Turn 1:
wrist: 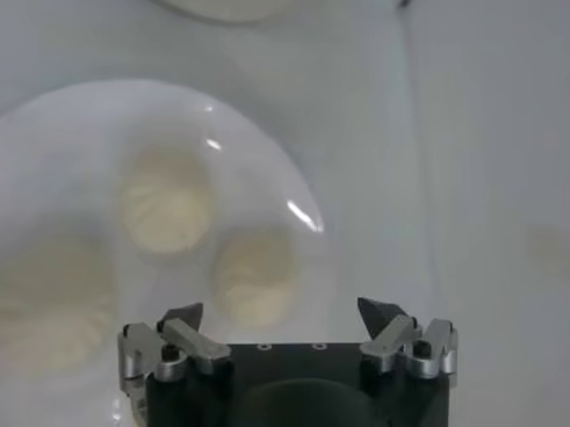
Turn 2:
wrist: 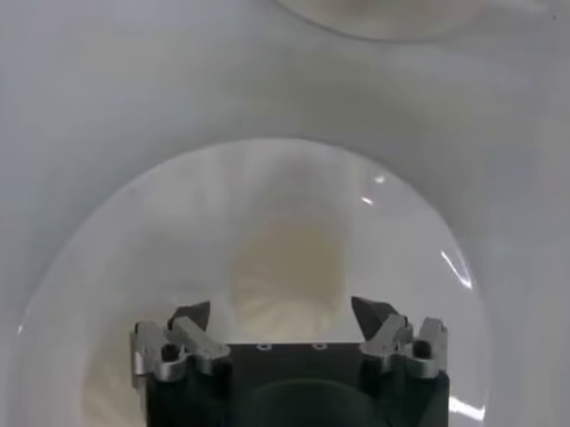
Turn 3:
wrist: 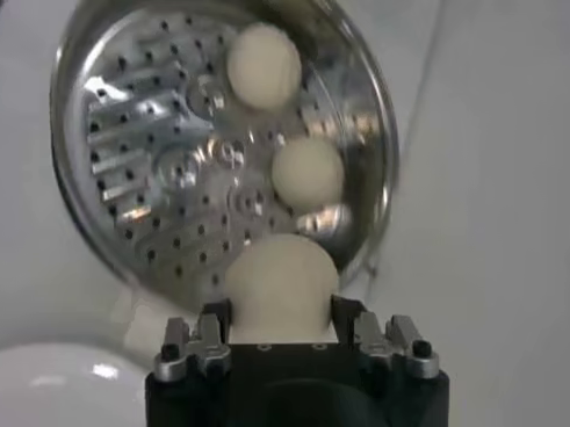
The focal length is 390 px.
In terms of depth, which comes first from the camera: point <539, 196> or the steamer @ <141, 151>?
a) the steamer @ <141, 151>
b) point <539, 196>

a) the steamer @ <141, 151>

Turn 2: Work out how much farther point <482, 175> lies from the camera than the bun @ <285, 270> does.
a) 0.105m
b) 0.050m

b) 0.050m

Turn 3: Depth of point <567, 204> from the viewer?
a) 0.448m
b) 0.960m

a) 0.448m

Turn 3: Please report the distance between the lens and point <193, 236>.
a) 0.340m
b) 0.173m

a) 0.340m

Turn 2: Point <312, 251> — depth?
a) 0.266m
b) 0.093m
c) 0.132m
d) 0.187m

a) 0.266m

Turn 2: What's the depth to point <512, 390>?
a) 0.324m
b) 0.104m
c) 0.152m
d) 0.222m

a) 0.324m

